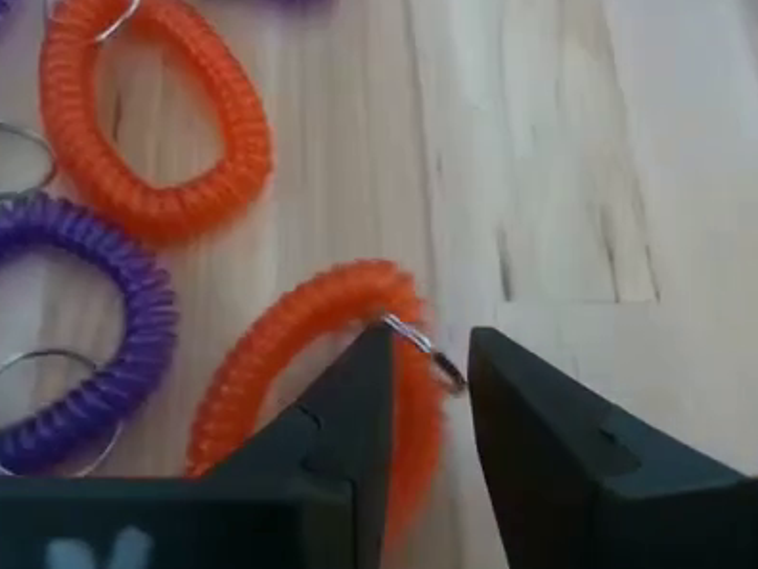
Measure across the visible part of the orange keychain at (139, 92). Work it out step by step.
Physical size ~ 4.2 cm
Opposite edges: (56, 154), (217, 36)
Apparent size = sqrt((217 - 56)**2 + (154 - 36)**2) = 200 px
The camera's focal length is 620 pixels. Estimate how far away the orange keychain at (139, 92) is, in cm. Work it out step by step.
Distance = focal length * physical size / apparent size = 620 * 4.2 / 200 = 13.0 cm
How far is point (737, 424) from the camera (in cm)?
13.6
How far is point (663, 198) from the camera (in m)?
0.15
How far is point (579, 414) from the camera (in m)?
0.07
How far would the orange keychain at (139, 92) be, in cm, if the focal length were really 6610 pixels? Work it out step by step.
Distance = focal length * physical size / apparent size = 6610 * 4.2 / 200 = 138.8 cm
